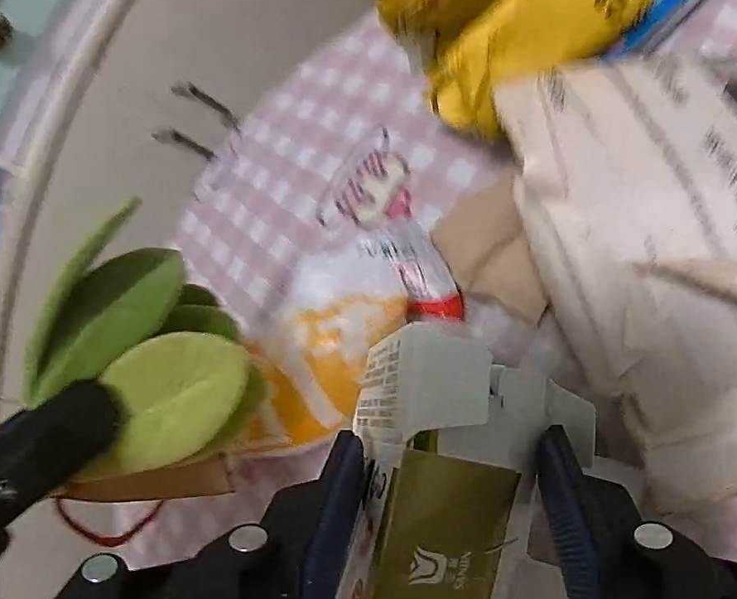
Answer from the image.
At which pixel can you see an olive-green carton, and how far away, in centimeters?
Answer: [428, 561], 10 cm
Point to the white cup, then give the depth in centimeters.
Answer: not visible
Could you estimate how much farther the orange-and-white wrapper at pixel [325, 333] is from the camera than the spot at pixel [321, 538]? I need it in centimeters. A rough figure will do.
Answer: 10 cm
